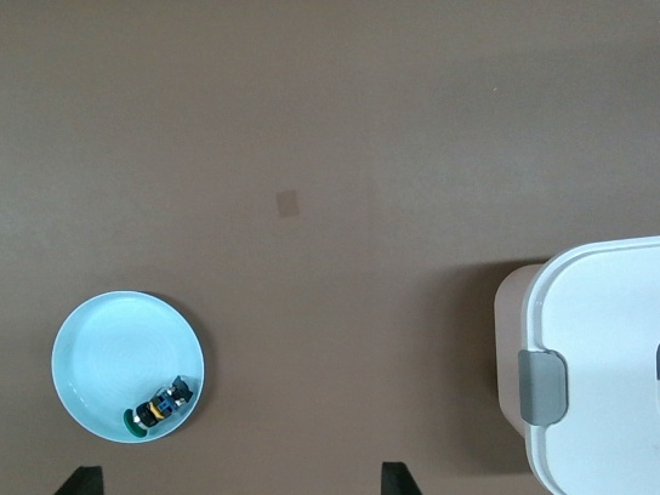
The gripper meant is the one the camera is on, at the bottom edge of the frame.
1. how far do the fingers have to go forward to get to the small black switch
Around 36.8 cm.
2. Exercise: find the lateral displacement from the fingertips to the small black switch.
Left 12.2 cm.
